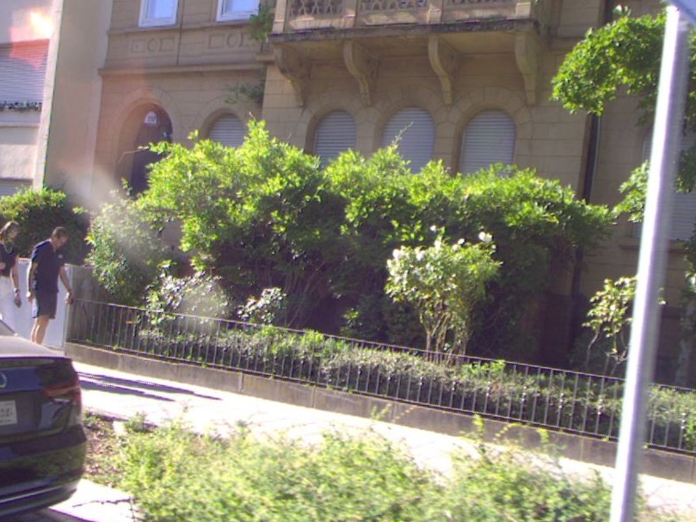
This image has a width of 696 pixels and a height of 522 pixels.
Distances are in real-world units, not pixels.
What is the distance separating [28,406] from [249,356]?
6658mm

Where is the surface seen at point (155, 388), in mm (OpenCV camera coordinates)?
(-2323, 1482, 10055)

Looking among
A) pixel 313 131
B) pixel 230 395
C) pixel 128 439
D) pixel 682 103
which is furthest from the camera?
pixel 313 131

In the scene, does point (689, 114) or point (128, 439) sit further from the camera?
point (128, 439)

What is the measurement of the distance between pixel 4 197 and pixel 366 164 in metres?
9.44

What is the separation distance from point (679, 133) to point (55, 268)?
9.58 meters

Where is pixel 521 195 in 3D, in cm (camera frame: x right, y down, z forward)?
(215, -77, 1078)

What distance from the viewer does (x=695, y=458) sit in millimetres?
8033

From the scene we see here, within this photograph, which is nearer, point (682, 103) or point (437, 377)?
point (682, 103)

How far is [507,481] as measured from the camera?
15.4 feet

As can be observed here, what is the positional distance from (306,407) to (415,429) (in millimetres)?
1373

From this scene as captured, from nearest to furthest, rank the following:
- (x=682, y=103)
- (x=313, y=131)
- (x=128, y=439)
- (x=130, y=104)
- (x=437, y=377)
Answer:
(x=682, y=103) → (x=128, y=439) → (x=437, y=377) → (x=313, y=131) → (x=130, y=104)

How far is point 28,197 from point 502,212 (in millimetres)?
10157

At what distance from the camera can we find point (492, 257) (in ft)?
36.4

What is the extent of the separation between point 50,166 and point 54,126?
0.79m

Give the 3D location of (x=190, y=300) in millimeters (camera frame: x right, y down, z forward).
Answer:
(-2421, 595, 12915)

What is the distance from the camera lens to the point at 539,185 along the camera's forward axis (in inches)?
421

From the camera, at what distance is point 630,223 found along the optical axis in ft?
41.9

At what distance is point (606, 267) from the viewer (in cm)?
1280

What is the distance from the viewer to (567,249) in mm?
11503

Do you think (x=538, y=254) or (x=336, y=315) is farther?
(x=336, y=315)

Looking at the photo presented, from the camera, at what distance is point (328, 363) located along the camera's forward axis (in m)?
9.93

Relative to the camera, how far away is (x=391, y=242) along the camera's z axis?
11.1 m
